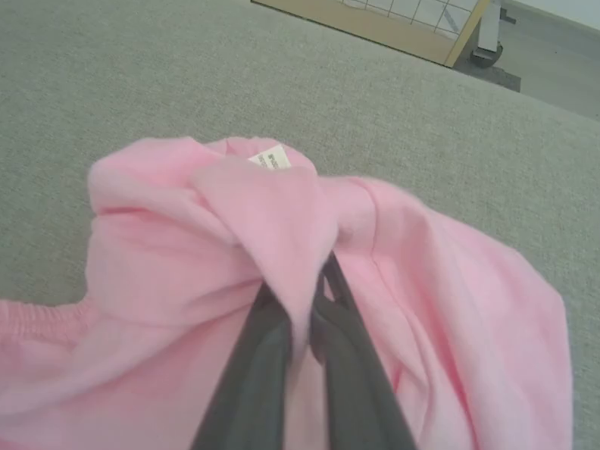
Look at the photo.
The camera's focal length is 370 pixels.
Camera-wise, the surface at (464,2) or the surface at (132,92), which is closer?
surface at (132,92)
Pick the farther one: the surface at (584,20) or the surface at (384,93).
surface at (584,20)
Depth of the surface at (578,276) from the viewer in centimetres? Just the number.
21.3
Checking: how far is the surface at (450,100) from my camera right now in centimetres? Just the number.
25.7
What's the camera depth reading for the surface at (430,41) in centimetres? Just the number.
69.0
